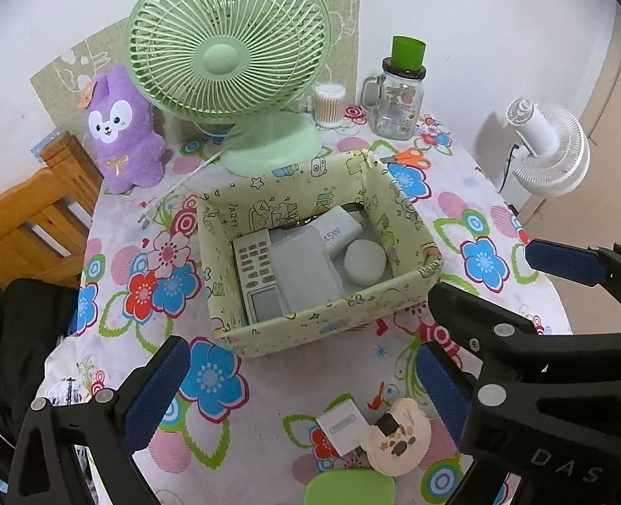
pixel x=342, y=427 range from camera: 8.3 inches.
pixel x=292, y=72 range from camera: 9.2 inches.
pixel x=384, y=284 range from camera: 8.0 inches.
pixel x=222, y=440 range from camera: 8.7 inches.
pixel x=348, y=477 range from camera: 7.7 inches.
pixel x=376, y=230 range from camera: 12.4 inches.
